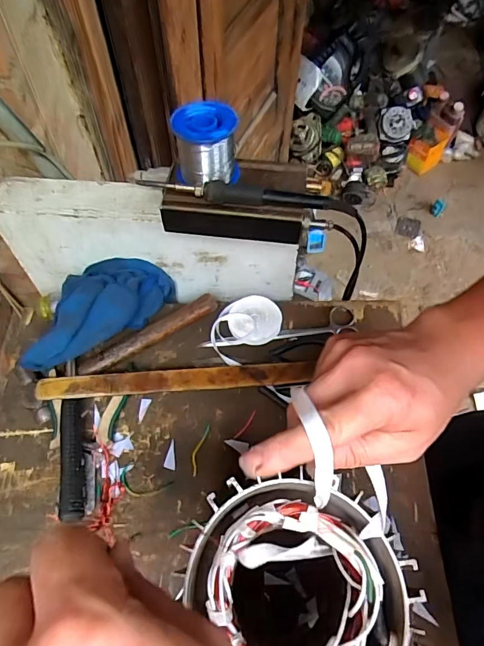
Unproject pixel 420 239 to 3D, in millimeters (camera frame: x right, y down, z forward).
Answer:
(604, -284, 1465)

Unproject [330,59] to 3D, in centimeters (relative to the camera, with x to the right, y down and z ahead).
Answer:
(25.7, -76.1, 125.1)

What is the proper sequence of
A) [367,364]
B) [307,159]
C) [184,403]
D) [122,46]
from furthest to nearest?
[307,159] → [122,46] → [184,403] → [367,364]

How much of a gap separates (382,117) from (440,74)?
33.2cm

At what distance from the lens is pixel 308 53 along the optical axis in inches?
52.13

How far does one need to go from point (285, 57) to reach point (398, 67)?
0.567 metres

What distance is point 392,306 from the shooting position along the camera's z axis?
543mm

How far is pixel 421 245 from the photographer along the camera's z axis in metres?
1.456

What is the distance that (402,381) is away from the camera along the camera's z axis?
9.32 inches

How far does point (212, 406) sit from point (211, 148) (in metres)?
0.271

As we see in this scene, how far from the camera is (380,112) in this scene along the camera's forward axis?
137.6 cm

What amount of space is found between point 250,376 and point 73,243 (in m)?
0.258

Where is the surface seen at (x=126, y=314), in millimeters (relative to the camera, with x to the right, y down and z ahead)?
(-134, -9, 501)

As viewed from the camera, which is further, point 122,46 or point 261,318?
point 122,46

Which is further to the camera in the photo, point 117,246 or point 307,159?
point 307,159

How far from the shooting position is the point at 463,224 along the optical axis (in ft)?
4.733

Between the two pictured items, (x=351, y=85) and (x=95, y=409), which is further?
(x=351, y=85)

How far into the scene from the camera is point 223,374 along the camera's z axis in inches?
18.83

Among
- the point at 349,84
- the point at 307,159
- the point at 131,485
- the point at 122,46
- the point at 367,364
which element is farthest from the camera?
the point at 307,159

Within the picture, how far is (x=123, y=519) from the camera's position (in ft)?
1.413

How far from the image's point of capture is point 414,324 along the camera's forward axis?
296 mm

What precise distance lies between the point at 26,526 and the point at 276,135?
3.491ft

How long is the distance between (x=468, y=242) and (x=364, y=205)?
36.6 centimetres
